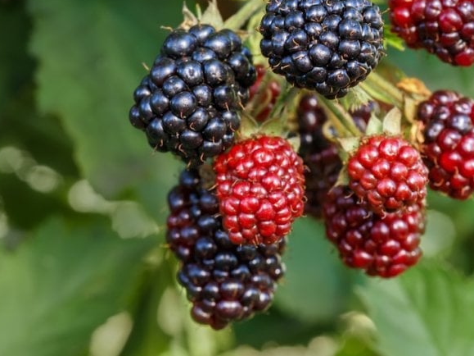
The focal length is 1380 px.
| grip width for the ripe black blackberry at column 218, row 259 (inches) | 0.7 |
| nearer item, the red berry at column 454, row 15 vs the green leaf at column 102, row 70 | red berry |
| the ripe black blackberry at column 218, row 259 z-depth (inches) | 9.0 |
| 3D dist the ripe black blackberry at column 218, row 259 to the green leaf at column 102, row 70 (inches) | 3.1 |
